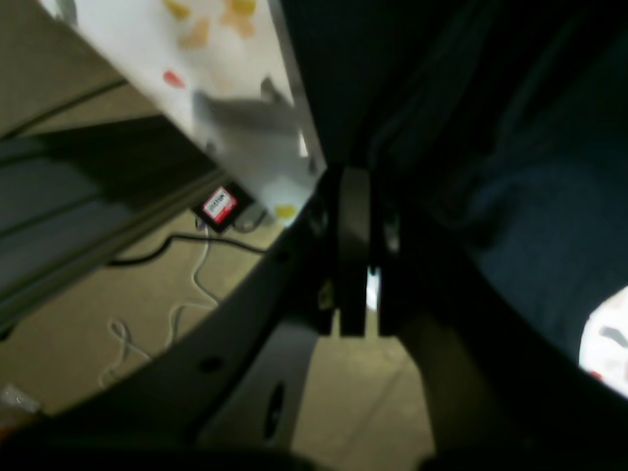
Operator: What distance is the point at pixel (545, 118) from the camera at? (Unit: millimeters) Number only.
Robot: 132
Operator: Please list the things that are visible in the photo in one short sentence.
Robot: The photo shows a dark gripper, dark fabric, a white surface with colourful spots, a small black object with a red and white label, cables, and a tan floor.
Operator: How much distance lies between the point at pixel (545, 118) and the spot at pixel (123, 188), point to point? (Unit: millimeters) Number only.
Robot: 202
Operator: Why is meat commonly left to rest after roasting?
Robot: Resting allows the meat to retain more of its juices when it is carved.
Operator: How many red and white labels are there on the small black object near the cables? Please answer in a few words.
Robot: There is one.
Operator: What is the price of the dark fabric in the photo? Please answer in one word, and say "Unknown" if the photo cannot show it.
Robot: Unknown
